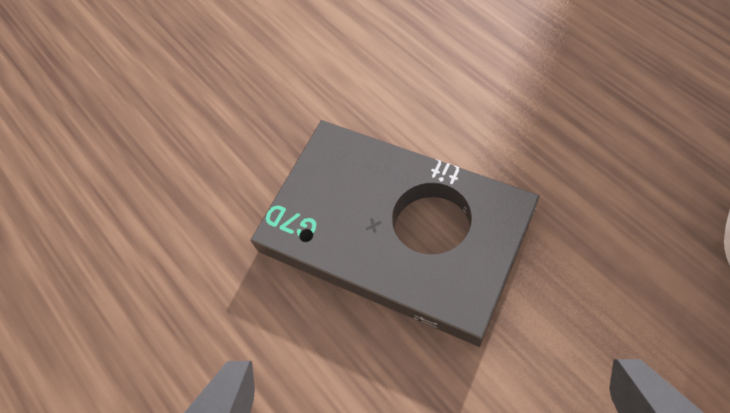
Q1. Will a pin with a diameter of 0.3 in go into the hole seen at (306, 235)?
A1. no

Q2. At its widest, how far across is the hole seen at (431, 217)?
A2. about 1.1 in

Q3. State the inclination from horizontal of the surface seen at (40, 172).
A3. about 0 degrees

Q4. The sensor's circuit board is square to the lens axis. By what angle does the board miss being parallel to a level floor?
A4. about 27 degrees

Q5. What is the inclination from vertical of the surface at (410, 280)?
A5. about 90 degrees

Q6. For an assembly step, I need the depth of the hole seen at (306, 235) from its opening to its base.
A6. about 0.4 in

